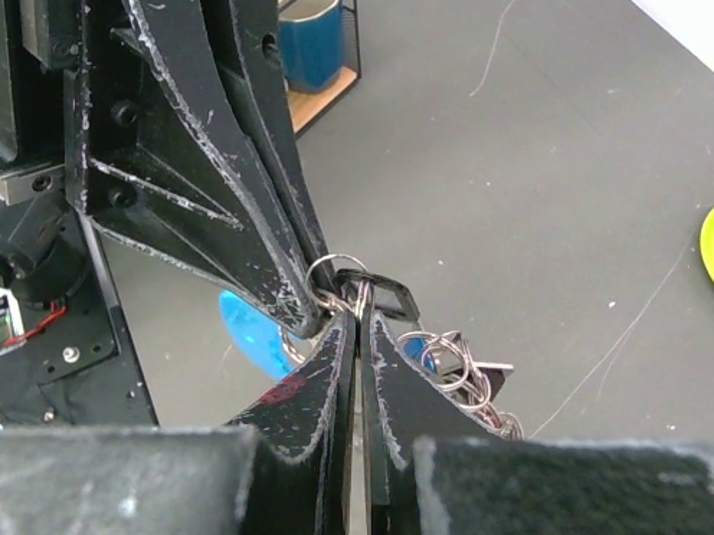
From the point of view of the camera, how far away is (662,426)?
45.9 centimetres

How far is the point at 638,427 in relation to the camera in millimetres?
460

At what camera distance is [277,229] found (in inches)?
6.08

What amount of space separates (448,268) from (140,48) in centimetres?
43.2

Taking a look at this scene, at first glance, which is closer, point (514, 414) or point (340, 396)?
point (340, 396)

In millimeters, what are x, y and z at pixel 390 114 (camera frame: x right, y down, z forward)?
(39, -174, 631)

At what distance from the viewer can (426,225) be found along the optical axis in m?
0.560

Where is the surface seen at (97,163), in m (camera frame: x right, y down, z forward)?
(-0.073, -0.030, 0.159)

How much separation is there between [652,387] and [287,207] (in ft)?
1.418

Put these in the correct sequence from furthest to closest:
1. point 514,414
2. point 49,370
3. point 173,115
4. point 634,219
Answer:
point 634,219, point 49,370, point 514,414, point 173,115

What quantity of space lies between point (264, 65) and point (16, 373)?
1.517 feet

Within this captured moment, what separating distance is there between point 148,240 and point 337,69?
496 mm

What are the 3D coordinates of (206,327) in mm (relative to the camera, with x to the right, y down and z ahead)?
(-136, 54, 520)

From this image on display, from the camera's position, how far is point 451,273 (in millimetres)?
534

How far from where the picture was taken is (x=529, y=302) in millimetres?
517

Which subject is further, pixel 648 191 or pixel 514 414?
pixel 648 191

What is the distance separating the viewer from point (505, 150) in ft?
1.969

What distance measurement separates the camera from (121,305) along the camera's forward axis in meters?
0.535

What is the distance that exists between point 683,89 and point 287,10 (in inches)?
18.16

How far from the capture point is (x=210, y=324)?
52.1 centimetres

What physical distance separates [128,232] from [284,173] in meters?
0.055

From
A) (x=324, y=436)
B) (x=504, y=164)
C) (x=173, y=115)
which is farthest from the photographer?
(x=504, y=164)

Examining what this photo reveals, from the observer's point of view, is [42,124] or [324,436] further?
[42,124]
